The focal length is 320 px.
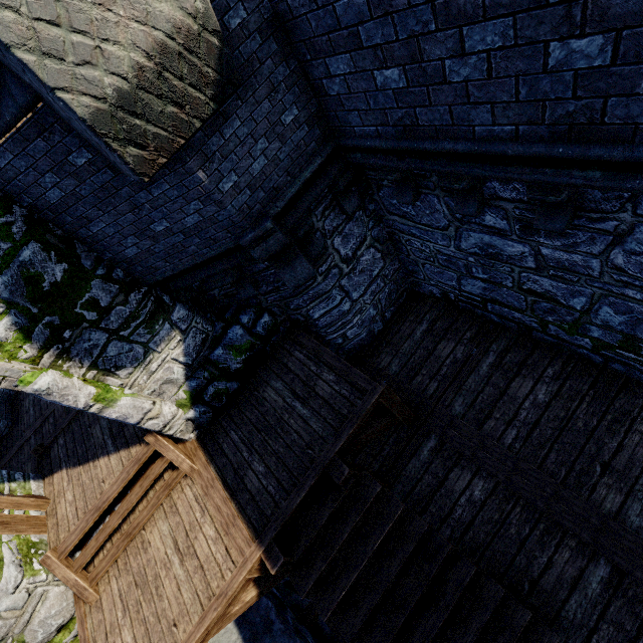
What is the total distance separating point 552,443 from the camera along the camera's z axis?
5184 millimetres

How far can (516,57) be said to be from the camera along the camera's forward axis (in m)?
2.22

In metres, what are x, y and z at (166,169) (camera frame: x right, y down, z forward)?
(-1.62, -1.58, 3.35)

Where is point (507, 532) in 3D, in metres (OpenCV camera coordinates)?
(2.84, 3.22, 4.89)

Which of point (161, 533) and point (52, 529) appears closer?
point (161, 533)

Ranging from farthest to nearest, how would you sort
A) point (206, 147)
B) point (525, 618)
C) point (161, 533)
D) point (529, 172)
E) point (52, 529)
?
point (52, 529)
point (161, 533)
point (525, 618)
point (206, 147)
point (529, 172)

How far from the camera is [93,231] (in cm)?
401

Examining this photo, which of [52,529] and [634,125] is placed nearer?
[634,125]

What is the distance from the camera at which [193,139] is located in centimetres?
324

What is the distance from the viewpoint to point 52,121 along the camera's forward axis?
2.95 metres

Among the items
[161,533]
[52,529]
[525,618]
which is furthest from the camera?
[52,529]

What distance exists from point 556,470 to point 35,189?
25.9ft

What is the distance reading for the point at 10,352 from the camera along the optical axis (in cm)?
402

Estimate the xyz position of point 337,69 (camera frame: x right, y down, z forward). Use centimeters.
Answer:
(16, -259, 331)

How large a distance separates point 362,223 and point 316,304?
1.74 meters

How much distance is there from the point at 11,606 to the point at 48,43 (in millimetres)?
7568

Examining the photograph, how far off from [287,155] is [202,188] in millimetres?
1146

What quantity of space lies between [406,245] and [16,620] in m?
9.13

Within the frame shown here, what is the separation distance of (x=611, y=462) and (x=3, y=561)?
9.45m

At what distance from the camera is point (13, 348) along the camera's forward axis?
13.2 feet

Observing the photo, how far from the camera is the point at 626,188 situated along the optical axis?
8.21 feet

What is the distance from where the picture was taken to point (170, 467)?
602cm

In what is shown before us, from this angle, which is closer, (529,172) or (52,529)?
(529,172)
